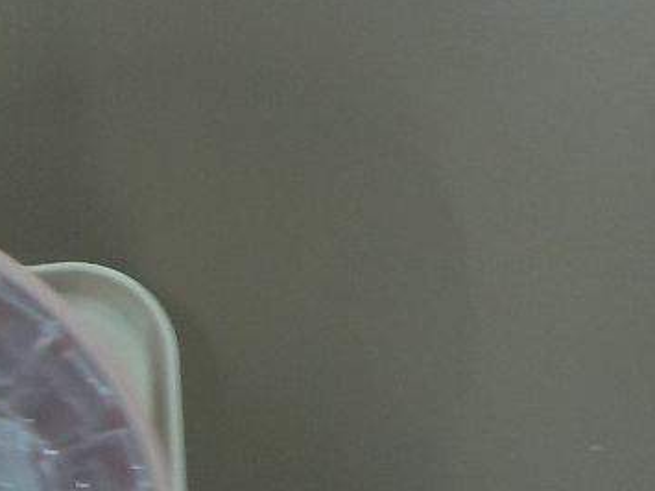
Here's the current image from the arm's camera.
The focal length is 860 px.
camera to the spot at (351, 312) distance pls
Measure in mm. approx. 307 millimetres
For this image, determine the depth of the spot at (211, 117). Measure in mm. approx. 308 millimetres
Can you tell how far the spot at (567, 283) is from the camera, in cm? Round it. approx. 31 centimetres
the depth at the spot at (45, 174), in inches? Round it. approx. 12 inches
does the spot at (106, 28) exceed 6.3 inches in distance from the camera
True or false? true
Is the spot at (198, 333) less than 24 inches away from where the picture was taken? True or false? true
